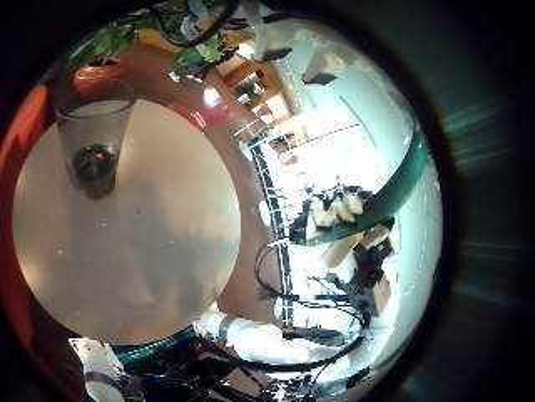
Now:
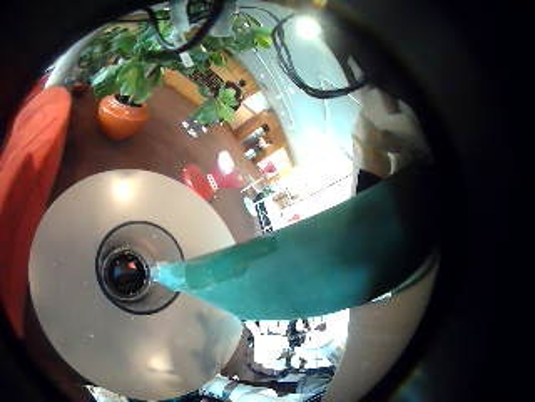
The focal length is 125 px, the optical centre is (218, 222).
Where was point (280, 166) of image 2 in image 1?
[277, 111]
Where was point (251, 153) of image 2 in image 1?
[245, 98]
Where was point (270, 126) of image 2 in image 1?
[264, 71]
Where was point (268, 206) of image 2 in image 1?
[264, 149]
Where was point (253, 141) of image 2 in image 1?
[246, 87]
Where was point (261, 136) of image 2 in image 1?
[255, 82]
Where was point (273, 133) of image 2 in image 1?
[268, 78]
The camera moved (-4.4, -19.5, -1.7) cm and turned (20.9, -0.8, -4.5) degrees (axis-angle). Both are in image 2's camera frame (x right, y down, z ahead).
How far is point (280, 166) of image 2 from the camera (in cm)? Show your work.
In image 1: (277, 111)
Lens distortion: too large to triangulate
Estimated depth ≈ 501.4 cm
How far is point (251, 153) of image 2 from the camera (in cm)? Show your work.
In image 1: (245, 98)
Lens distortion: too large to triangulate
Estimated depth ≈ 578.7 cm
